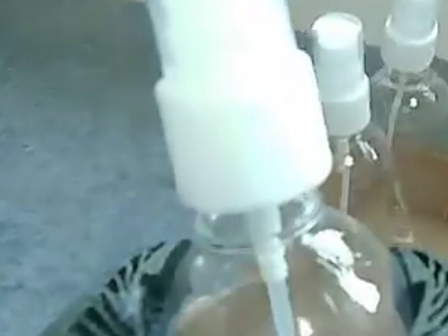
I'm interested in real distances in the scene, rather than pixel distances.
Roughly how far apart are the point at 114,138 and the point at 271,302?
0.370m

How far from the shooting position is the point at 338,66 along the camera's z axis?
0.235m

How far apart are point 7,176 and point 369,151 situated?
26.7cm

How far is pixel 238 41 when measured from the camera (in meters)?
0.093

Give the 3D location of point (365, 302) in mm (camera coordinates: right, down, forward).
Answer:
(22, 21, 107)

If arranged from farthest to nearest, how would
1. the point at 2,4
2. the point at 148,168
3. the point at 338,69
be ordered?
the point at 2,4 > the point at 148,168 > the point at 338,69

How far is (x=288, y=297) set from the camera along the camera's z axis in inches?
4.16

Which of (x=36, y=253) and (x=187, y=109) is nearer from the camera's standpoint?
(x=187, y=109)

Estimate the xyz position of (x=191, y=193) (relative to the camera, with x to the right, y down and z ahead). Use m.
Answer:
(-0.005, 0.004, 0.105)

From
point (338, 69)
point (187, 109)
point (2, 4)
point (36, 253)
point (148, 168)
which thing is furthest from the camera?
point (2, 4)

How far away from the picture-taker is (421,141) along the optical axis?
298mm

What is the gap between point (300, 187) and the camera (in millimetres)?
104

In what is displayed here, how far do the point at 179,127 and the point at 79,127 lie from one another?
1.292 feet

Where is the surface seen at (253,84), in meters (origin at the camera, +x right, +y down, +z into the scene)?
(0.004, -0.012, 0.095)

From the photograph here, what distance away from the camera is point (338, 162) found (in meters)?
0.263

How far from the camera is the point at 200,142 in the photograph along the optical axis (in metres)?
0.099

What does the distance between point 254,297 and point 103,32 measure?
0.529 meters

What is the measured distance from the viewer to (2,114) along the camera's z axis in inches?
20.16

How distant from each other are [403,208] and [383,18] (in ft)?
0.681

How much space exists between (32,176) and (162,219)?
0.341 ft

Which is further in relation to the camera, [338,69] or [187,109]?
[338,69]

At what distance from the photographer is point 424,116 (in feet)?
0.943
